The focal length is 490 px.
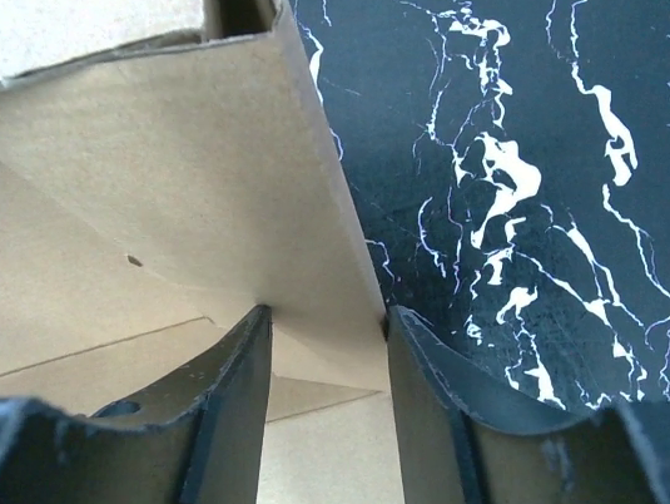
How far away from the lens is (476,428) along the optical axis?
6.3cm

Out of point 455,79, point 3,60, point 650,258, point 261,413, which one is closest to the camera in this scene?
point 3,60

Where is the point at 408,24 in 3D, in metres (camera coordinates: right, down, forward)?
(0.040, -0.123, 0.264)

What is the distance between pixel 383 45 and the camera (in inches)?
10.40

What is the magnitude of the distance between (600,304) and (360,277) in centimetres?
14.8

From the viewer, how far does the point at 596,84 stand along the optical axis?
9.58 inches

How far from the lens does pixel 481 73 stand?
25.3cm

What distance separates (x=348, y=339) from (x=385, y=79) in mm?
151

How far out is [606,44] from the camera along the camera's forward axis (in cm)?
24.7

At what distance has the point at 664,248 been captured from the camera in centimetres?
22.4

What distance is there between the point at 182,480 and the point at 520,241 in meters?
0.208

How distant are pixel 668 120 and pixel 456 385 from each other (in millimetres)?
221

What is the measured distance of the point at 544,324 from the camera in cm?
22.5

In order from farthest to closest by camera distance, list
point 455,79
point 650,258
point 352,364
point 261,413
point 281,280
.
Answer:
1. point 455,79
2. point 650,258
3. point 352,364
4. point 281,280
5. point 261,413

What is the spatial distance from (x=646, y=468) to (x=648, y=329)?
22.3 cm

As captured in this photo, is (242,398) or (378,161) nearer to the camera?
(242,398)

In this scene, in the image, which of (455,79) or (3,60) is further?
(455,79)

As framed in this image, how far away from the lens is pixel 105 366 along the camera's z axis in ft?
0.767

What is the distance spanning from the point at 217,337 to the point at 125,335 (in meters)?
0.042

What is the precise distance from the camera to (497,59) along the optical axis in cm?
25.3

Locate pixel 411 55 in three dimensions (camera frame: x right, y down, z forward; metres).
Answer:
(0.041, -0.104, 0.261)

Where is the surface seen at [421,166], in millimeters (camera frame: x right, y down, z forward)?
(44, -43, 248)

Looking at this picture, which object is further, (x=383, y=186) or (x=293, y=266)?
(x=383, y=186)
